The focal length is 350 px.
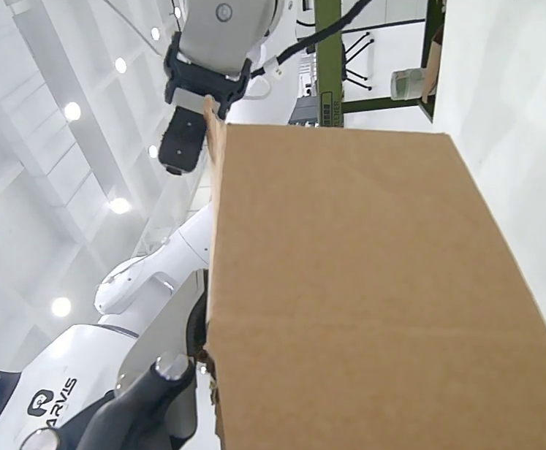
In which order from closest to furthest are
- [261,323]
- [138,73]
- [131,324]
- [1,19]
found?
[261,323]
[131,324]
[1,19]
[138,73]

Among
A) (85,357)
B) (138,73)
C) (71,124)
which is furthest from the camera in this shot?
(138,73)

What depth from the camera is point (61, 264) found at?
13.795 ft

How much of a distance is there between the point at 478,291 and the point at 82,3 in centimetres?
594.1

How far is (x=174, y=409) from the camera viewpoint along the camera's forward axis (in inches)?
2.93

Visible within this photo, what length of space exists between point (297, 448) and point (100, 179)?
550.9 cm

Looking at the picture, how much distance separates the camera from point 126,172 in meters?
5.17

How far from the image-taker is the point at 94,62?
15.308 ft

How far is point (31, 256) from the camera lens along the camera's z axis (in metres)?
3.98

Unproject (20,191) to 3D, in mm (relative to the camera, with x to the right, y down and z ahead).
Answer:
(-3097, -445, 3956)

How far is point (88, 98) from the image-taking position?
14.456 ft

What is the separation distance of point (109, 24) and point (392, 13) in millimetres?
4989

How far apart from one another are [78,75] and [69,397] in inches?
198.02

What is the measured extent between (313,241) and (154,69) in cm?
680.9

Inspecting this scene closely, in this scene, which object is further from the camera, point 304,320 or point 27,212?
point 27,212

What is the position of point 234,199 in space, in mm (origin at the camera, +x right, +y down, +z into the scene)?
(-10, -7, 91)

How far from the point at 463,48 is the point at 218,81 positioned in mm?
383

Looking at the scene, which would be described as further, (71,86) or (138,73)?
(138,73)

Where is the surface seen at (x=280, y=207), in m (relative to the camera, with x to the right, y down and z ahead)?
(0.001, -0.005, 0.091)

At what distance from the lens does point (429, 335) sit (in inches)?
2.68

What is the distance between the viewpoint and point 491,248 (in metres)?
0.09

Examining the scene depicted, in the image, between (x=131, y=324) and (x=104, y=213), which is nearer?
(x=131, y=324)

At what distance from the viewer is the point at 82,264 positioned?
14.646 feet
